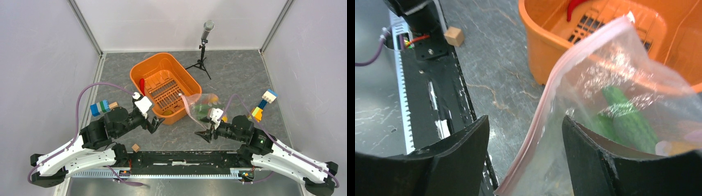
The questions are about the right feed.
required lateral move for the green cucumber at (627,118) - Right
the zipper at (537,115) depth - 14.9 centimetres
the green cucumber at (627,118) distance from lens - 20.1 centimetres
